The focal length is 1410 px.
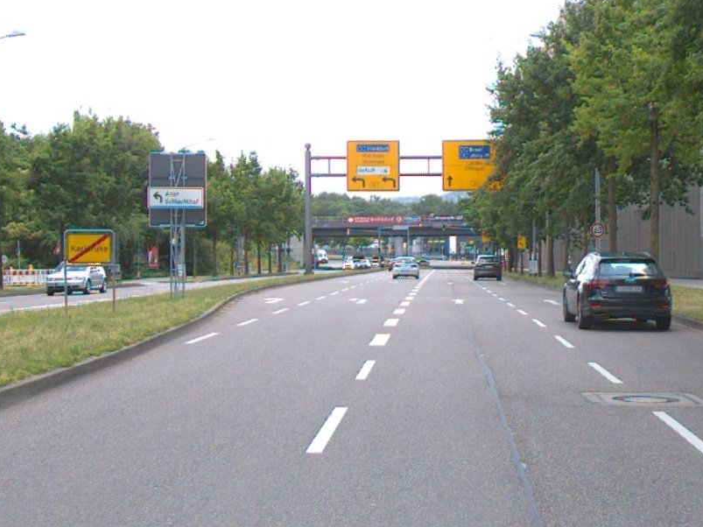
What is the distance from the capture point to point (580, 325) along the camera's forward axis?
27.0 meters

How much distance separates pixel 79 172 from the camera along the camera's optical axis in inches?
2916

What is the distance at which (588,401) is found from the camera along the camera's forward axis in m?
13.8

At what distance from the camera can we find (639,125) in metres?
42.8

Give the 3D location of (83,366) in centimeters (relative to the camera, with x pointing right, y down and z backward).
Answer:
(-300, 110, -1623)

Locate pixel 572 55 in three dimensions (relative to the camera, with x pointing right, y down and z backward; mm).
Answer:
(7249, -6495, -45791)

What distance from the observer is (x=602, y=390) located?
1475 cm

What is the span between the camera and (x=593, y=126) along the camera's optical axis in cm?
4509

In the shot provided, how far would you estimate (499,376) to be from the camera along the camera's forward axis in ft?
53.8

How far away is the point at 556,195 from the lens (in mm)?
72353

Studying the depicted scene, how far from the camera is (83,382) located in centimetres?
1576

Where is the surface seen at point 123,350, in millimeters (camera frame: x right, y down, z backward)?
(-2940, 1073, -18643)
